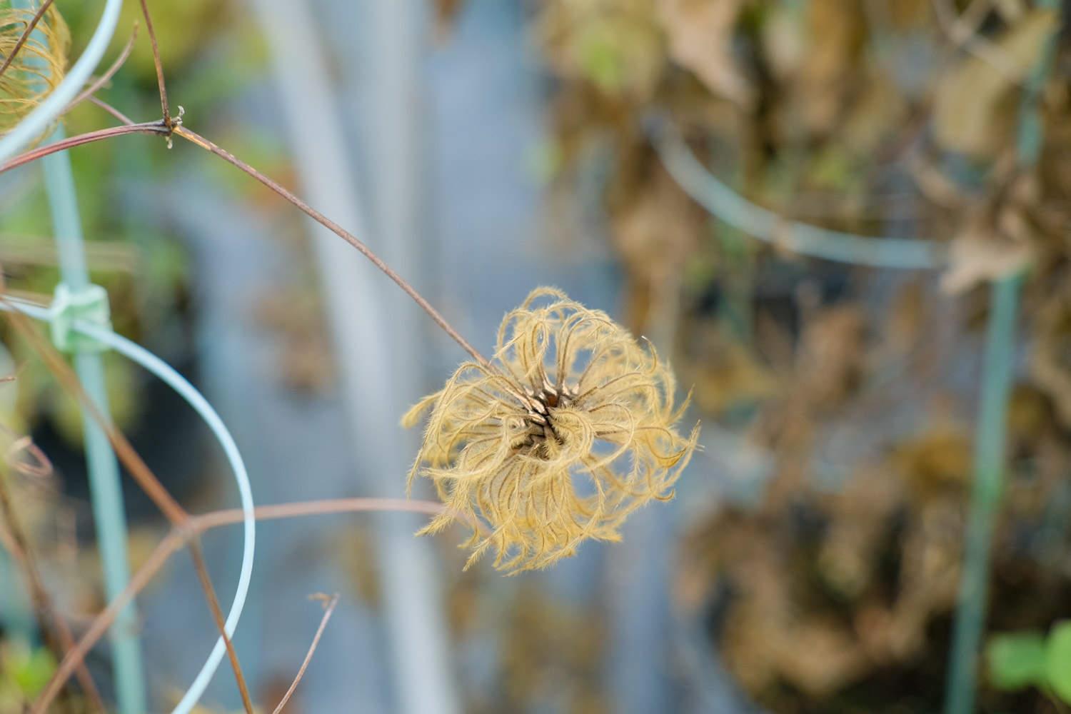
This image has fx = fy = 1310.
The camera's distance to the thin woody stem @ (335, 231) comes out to 232 mm.
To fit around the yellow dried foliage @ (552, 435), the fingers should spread 57 mm.
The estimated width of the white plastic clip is 14 mm.
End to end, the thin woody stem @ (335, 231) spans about 69 mm.
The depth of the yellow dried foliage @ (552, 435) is 251 mm.
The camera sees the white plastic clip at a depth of 296 mm.
